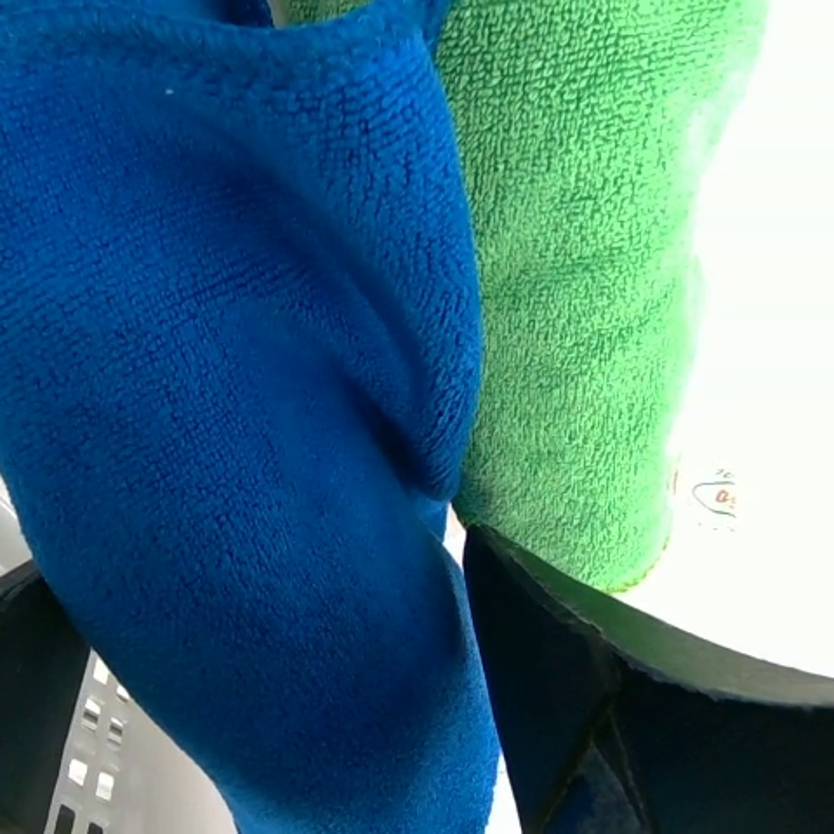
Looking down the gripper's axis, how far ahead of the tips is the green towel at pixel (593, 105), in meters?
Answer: 0.018 meters
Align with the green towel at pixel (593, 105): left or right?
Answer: right
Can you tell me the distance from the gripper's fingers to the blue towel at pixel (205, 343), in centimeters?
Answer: 6.5 centimeters
